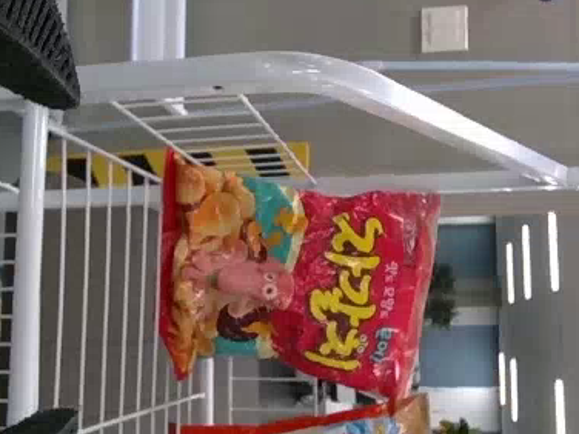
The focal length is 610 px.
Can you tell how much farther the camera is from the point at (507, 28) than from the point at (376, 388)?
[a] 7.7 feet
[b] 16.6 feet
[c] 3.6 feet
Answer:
[c] 3.6 feet
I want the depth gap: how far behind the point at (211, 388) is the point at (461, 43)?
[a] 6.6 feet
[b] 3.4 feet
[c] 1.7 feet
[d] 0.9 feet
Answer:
[b] 3.4 feet
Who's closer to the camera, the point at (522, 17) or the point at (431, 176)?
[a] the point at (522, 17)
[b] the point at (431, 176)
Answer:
[b] the point at (431, 176)
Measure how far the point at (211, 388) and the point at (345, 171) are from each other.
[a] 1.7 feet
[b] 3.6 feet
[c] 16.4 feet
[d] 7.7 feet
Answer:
[b] 3.6 feet
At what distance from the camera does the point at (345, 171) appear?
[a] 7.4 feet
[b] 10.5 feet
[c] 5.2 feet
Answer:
[c] 5.2 feet
